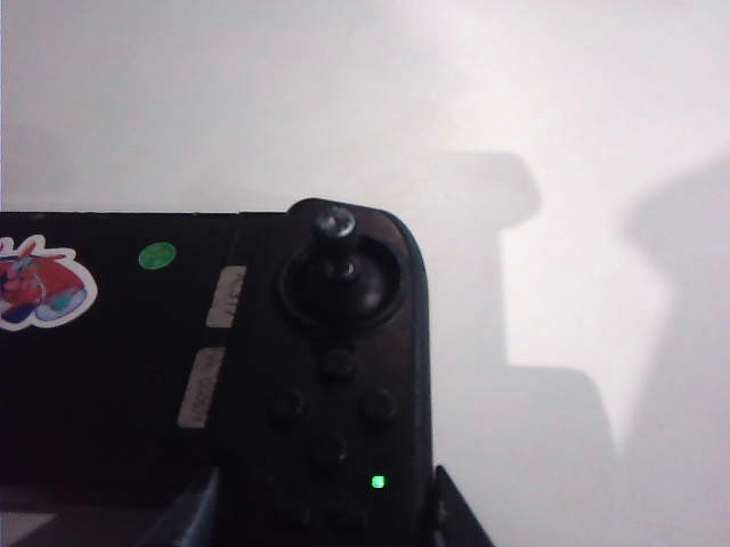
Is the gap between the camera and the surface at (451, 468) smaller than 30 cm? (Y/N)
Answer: Y.
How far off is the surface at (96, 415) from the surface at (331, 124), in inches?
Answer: 5.5 in.
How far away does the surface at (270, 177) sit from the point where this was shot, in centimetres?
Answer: 19.7 cm.
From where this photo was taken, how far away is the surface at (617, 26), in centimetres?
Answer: 23.8 cm.
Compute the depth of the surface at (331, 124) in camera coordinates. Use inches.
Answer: 8.3 in.
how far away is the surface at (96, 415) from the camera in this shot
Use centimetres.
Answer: 11.6 cm.
